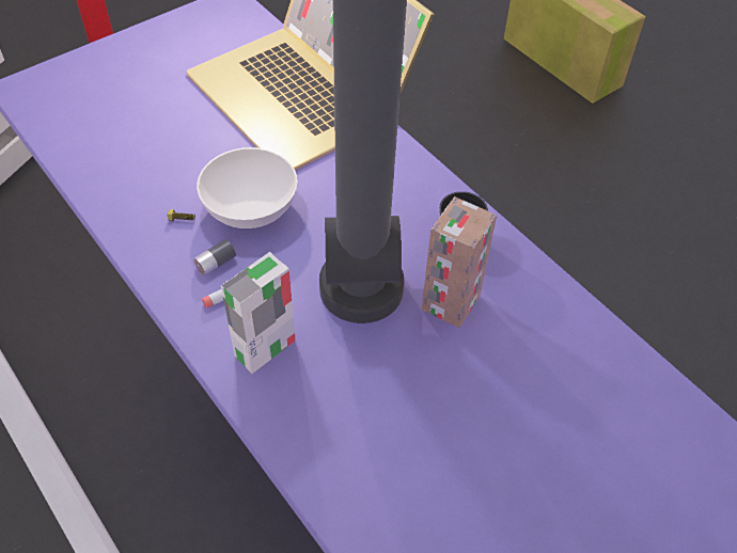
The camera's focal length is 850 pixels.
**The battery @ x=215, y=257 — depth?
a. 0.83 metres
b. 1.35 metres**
b

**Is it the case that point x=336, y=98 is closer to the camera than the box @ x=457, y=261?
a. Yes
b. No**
a

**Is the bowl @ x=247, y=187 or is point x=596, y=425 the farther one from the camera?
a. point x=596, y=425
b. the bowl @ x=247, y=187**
b

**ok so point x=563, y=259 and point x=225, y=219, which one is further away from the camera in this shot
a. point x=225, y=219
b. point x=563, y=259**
b

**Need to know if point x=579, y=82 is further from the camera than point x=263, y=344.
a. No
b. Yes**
b

